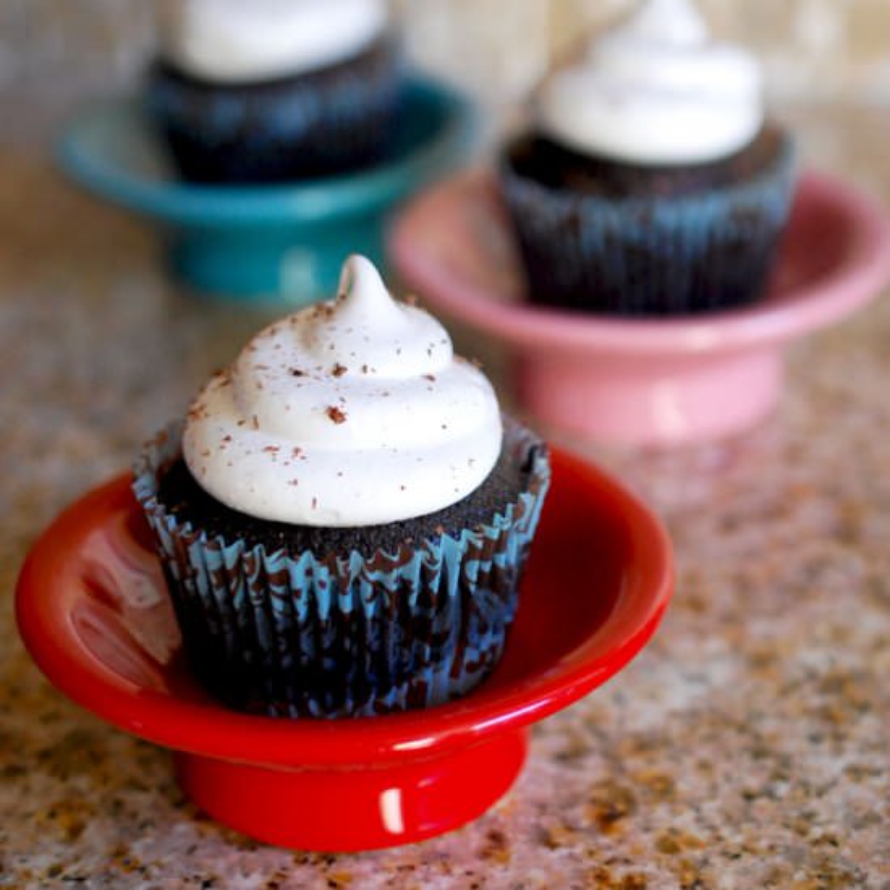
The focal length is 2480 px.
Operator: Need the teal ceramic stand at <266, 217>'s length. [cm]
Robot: 10.3 centimeters
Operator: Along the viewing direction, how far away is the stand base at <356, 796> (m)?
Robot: 0.425 meters
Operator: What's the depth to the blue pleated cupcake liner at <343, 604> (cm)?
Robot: 41.8 centimeters
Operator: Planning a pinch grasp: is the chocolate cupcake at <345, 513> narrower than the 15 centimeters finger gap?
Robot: Yes
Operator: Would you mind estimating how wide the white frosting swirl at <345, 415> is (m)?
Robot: 0.053 meters
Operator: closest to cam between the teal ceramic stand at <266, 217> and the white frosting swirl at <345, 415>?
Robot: The white frosting swirl
